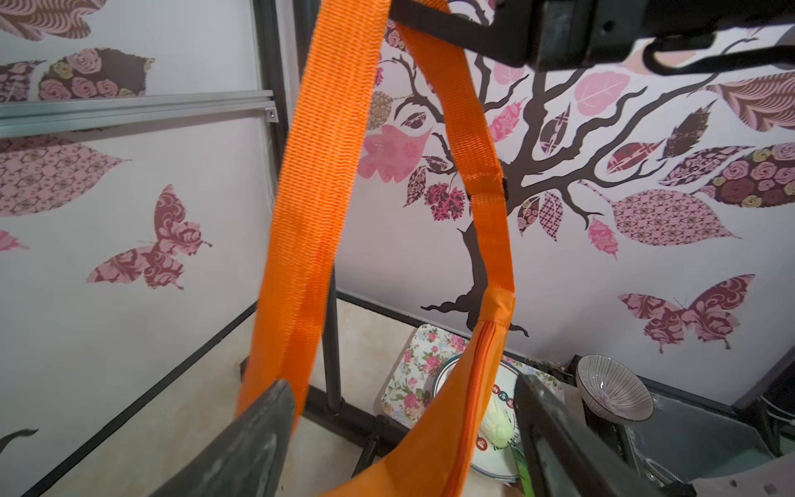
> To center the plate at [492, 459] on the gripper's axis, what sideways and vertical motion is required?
For a straight-on approach to the plate, shift the end effector 5.6 inches to the right and 15.2 inches down.
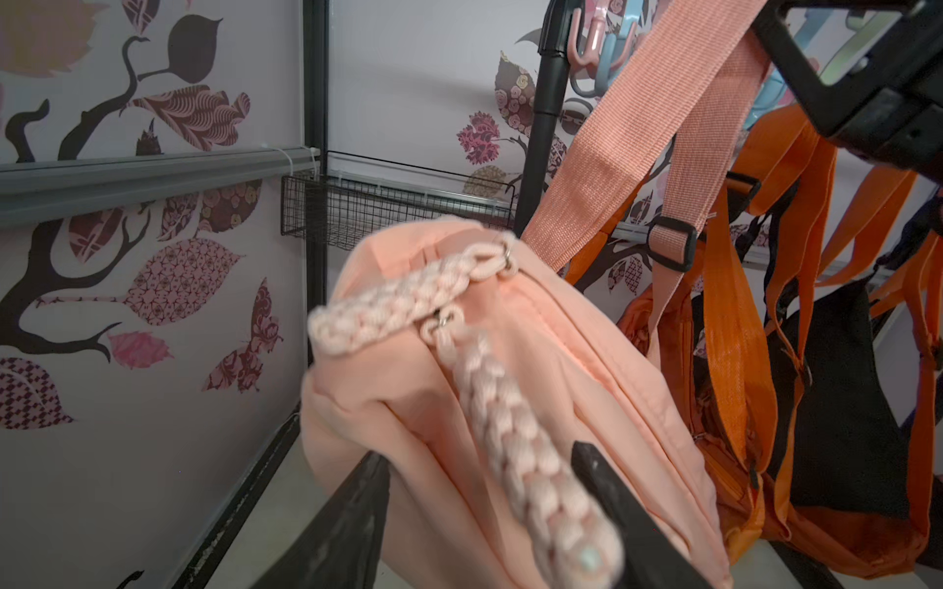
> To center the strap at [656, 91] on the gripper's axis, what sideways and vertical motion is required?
For a straight-on approach to the strap at [656, 91], shift the end effector 3.9 inches to the right and 3.7 inches up.
